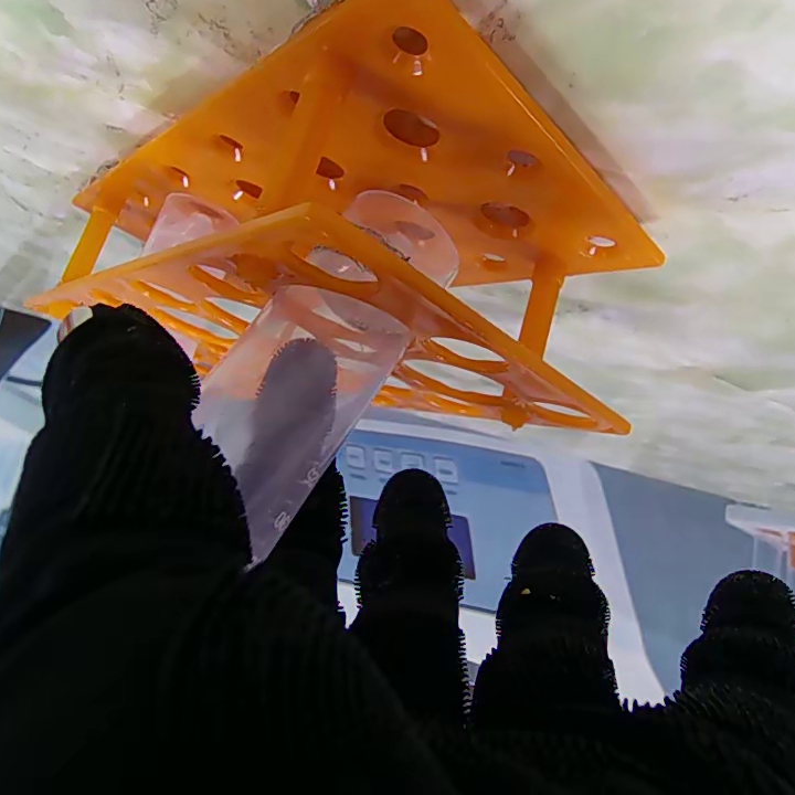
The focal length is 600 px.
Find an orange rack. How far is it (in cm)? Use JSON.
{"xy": [383, 106], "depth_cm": 12.6}
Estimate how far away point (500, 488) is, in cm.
68.2
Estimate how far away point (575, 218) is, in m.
0.145
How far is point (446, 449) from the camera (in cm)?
70.3
